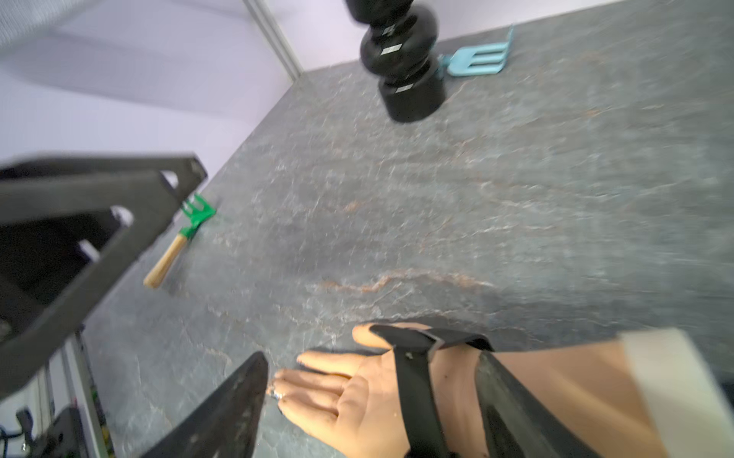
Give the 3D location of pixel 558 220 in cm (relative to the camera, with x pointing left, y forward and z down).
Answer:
(-15.8, 21.4, -0.2)

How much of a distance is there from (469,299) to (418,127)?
23.5cm

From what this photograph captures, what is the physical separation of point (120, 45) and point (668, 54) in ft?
2.553

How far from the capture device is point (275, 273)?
1.059ft

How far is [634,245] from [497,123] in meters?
0.175

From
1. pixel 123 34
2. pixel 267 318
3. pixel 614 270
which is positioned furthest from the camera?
pixel 123 34

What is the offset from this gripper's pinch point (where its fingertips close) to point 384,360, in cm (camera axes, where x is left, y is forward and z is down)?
(-1.1, 8.9, 4.2)

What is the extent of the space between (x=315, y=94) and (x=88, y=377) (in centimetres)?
59.1

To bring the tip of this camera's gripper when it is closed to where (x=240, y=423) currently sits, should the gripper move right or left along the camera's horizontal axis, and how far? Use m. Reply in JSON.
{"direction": "left", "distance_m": 0.040}

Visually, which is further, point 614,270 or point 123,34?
point 123,34

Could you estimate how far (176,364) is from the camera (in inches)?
12.20

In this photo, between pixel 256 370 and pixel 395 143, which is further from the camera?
pixel 395 143

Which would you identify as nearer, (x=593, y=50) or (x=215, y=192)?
(x=593, y=50)

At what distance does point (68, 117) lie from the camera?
418mm

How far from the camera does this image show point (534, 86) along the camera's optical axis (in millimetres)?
309

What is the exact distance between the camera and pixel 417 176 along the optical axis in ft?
1.013

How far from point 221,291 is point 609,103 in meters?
0.489

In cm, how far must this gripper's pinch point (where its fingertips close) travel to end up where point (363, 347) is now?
14.0

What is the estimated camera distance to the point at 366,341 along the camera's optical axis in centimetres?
21.3

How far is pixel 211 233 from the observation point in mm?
442

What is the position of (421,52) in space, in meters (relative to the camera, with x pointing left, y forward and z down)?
(-0.063, 0.310, -0.193)

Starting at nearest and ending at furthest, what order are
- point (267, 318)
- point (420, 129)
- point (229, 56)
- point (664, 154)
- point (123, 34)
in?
point (664, 154), point (267, 318), point (420, 129), point (123, 34), point (229, 56)

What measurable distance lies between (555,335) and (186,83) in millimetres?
712

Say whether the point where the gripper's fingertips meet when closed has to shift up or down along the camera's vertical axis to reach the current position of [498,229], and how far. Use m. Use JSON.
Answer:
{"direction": "up", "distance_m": 0.045}

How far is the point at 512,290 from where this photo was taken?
201 mm

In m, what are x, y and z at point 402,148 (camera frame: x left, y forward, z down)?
(-0.046, 0.349, -0.095)

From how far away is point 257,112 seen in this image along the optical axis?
664 mm
